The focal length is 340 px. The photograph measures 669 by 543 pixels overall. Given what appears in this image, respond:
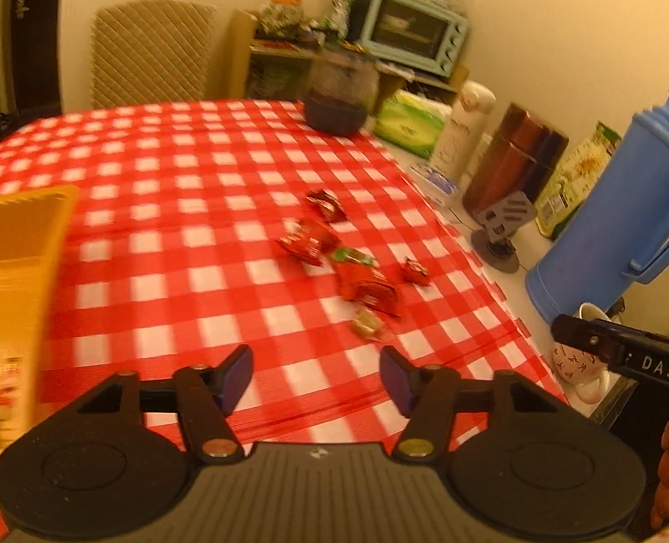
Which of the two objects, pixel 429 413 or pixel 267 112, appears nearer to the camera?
pixel 429 413

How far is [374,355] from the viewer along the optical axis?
0.283 m

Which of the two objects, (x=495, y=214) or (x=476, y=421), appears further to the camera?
(x=495, y=214)

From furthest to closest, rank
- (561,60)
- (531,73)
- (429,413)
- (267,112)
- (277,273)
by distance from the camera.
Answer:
(531,73)
(561,60)
(267,112)
(277,273)
(429,413)

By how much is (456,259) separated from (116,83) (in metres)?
1.166

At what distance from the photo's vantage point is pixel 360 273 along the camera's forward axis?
1.044 feet

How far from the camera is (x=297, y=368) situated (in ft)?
0.838

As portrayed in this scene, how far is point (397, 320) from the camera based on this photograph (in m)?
0.317

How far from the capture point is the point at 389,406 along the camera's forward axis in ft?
0.823

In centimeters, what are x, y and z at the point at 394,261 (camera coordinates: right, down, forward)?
(6.7, -1.1, 37.5)

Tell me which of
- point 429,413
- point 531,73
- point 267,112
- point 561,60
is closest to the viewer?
point 429,413

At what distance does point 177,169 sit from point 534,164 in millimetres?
503

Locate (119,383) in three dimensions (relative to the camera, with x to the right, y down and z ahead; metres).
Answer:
(-0.062, 0.033, 0.079)

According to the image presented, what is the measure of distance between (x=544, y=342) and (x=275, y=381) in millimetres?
331

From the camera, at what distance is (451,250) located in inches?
16.40

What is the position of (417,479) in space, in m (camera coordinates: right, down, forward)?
(0.016, 0.038, 0.051)

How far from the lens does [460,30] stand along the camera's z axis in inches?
41.18

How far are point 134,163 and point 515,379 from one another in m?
0.473

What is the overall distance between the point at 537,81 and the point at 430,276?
1023 mm

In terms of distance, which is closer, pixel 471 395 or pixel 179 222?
pixel 471 395

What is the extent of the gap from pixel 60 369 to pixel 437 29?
150.5 cm

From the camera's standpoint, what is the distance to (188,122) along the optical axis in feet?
1.624

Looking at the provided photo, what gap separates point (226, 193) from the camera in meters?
0.380
